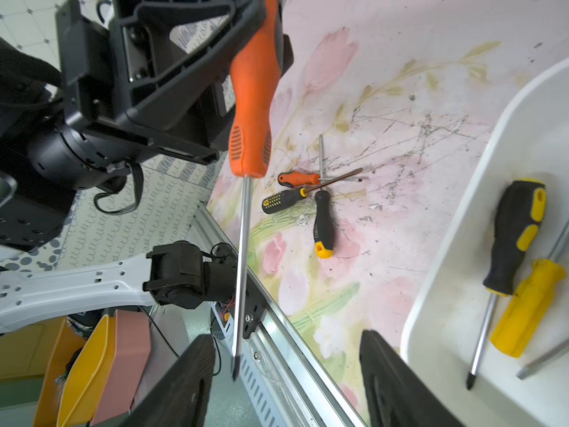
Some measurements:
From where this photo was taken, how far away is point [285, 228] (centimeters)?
Relative to the camera, point [285, 228] sits at a depth of 40.1 cm.
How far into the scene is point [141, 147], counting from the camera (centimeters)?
Relative to the camera, point [141, 147] sits at a depth of 14.8 cm.
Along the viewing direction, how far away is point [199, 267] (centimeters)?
Point [199, 267] has a depth from the camera of 38.9 cm.
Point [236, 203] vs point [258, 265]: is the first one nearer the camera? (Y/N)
N
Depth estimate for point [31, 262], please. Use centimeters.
The picture puts point [31, 262] at a depth of 52.0 cm.
